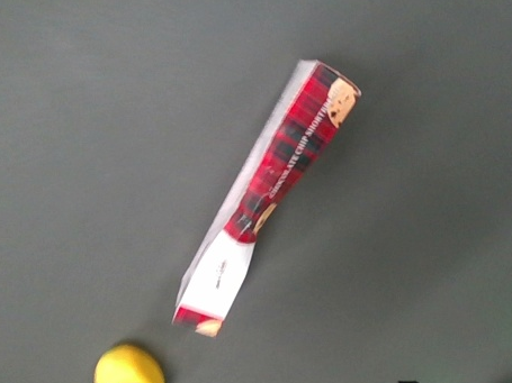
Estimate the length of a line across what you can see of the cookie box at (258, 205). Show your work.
Physical size ≈ 27.0 cm
Endpoints: (192, 325), (334, 69)
Size in the image = √((334 − 192)² + (325 − 69)²) = 293 px
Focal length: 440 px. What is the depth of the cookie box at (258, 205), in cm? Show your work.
Depth = focal length × physical size / size in the image = 440 × 27.0 / 293 = 40.5 cm
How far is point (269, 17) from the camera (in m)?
0.380
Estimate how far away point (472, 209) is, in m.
0.489
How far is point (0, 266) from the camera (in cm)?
44.0
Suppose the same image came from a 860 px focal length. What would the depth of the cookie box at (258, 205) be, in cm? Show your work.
Depth = focal length × physical size / size in the image = 860 × 27.0 / 293 = 79.2 cm
